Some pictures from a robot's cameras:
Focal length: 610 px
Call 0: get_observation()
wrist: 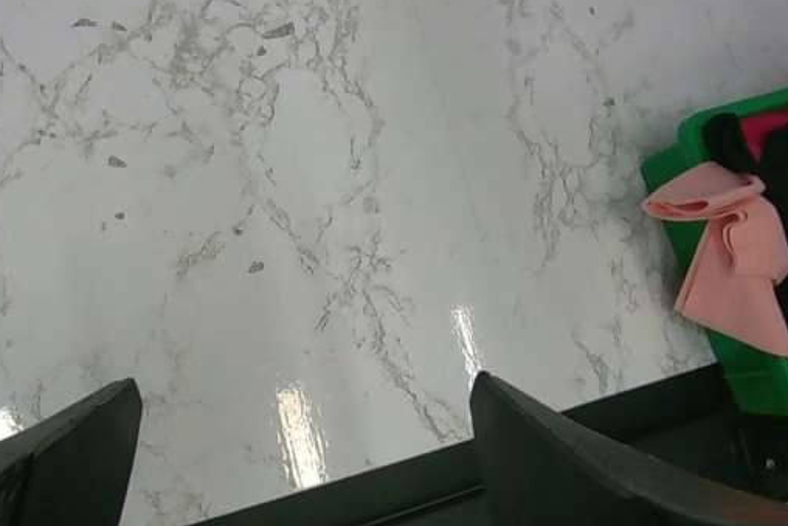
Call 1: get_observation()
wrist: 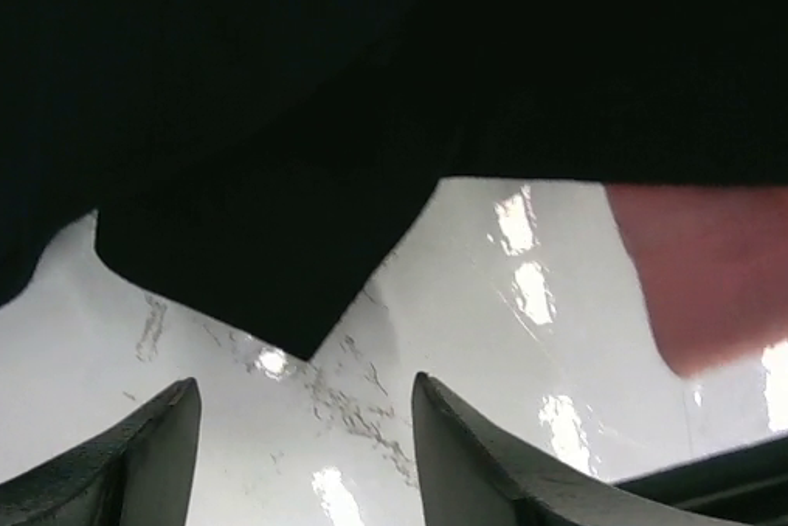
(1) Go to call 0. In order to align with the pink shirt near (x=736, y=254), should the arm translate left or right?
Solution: Pretty sure it's right.
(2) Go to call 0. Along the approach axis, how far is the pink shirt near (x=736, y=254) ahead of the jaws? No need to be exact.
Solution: 22 cm along the approach axis.
